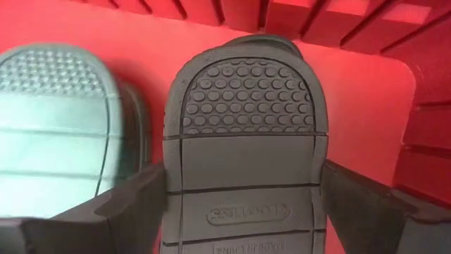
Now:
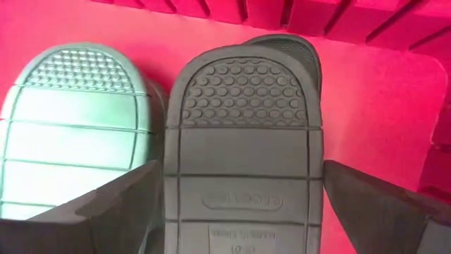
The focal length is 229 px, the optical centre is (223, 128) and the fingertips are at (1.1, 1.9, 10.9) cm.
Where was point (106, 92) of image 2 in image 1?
[75, 95]
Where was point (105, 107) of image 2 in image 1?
[74, 111]
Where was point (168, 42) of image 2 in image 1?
[144, 44]
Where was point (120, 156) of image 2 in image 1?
[89, 163]
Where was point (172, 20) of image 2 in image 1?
[148, 21]
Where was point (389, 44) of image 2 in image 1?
[361, 48]
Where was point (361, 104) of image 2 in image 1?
[339, 106]
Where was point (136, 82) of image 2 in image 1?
[108, 84]
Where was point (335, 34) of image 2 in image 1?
[310, 37]
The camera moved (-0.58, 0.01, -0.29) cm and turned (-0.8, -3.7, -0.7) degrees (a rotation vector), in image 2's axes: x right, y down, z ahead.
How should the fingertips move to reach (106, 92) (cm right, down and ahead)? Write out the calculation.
In image 1: (75, 95)
Lens distortion: small
Corrected for the turn = (75, 95) rotated by (0.8, 3.7, 0.7) degrees = (95, 91)
Shift in x = 95 - 106 = -11 px
Pixels from centre = 95 - 223 = -128 px
Depth = (focal length × move right - pixels from centre × move ahead) / shift = (229 × (-0.58) - (-128) × (-0.29)) / (-11) = (-132.82 - 37.12) / (-11) = -169.94 / (-11) = 15.4 cm
Right of the camera = (x - centre x) × depth / focal length = (106 - 223) × 15.4 / 229 = -7.9 cm
Down from the camera = (y - centre y) × depth / focal length = (92 - 128) × 15.4 / 229 = -2.4 cm
Offset = (right, down, depth) - fingertips = (-7.9, -2.4, 15.4) - (1.1, 1.9, 10.9) = (-9.0, -4.3, 4.5) cm
Between the fingers? no
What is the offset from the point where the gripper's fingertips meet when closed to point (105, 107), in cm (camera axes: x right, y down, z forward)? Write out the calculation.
In image 1: (74, 111)
Lens distortion: small
Corrected for the turn = (74, 111) rotated by (0.8, 3.7, 0.7) degrees = (94, 107)
Shift in x = 94 - 105 = -11 px
Pixels from centre = 94 - 223 = -129 px
Depth = (focal length × move right - pixels from centre × move ahead) / shift = (229 × (-0.58) - (-129) × (-0.29)) / (-11) = (-132.82 - 37.41) / (-11) = -170.23 / (-11) = 15.5 cm
Right of the camera = (x - centre x) × depth / focal length = (105 - 223) × 15.5 / 229 = -8.0 cm
Down from the camera = (y - centre y) × depth / focal length = (107 - 128) × 15.5 / 229 = -1.4 cm
Offset = (right, down, depth) - fingertips = (-8.0, -1.4, 15.5) - (1.1, 1.9, 10.9) = (-9.1, -3.3, 4.6) cm
Between the fingers? no
